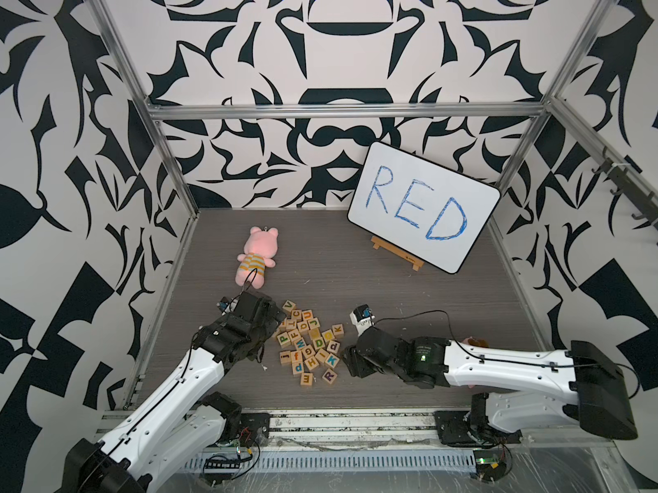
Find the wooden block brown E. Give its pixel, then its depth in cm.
(306, 378), 80.9 cm
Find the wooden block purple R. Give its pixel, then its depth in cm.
(329, 376), 81.1 cm
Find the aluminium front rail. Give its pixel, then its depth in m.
(287, 429), 0.769 m
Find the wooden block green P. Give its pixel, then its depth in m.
(283, 339), 0.874 m
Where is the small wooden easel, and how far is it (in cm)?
(417, 262), 101.9 cm
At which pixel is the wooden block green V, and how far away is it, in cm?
(288, 306), 93.7 cm
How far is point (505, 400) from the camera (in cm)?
60.7
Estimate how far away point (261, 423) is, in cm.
76.0
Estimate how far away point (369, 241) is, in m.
1.09
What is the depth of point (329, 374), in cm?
81.4
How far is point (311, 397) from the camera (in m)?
0.81
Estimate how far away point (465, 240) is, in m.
0.92
